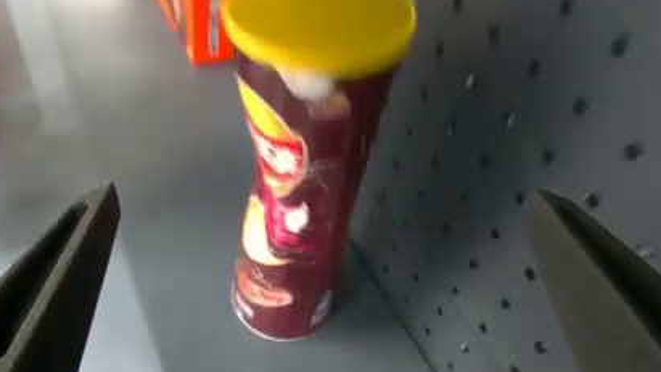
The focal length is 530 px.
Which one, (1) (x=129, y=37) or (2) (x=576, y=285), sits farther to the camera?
(1) (x=129, y=37)

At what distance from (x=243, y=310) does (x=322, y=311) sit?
0.164 ft

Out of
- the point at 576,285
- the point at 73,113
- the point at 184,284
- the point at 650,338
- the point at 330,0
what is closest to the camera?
the point at 650,338

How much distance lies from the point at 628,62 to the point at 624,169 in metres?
0.037

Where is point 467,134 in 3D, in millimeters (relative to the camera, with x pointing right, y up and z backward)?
(66, 25, -264)

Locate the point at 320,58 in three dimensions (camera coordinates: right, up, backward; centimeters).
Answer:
(-0.4, 4.2, -17.8)

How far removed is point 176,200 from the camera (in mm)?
407

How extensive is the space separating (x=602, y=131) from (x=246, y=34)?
0.433ft

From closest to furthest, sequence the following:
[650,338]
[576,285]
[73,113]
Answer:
[650,338]
[576,285]
[73,113]

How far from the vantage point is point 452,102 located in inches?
10.51

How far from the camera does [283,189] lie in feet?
0.745

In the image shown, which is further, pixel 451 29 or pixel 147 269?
pixel 147 269

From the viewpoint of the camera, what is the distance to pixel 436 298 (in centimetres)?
31.4

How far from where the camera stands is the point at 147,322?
1.094 ft

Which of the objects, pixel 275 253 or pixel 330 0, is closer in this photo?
pixel 330 0

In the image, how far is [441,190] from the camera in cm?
29.1

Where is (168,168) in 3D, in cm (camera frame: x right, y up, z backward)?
(-13.5, 1.5, -42.8)

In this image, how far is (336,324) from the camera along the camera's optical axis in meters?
0.357

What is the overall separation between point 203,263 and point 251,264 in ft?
0.338

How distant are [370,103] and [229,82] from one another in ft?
1.100

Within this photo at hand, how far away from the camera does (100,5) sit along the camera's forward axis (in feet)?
1.837

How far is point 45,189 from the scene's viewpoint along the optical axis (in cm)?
38.7

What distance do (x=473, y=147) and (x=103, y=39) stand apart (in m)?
0.419
